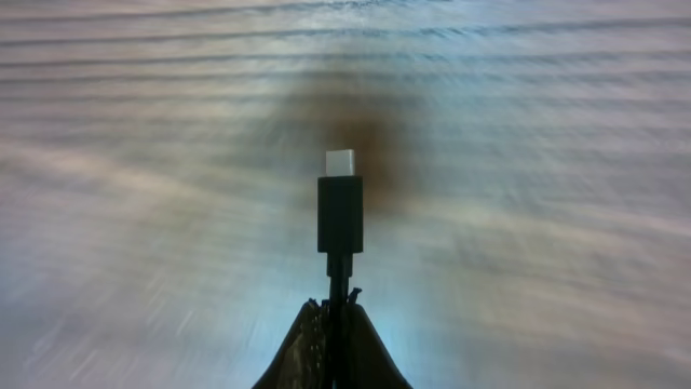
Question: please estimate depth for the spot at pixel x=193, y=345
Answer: 15 cm

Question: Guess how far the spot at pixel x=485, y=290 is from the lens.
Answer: 13 cm

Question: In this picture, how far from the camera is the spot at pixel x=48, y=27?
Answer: 13 cm

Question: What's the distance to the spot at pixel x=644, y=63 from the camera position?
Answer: 11 cm

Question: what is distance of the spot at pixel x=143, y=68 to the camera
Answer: 13 cm

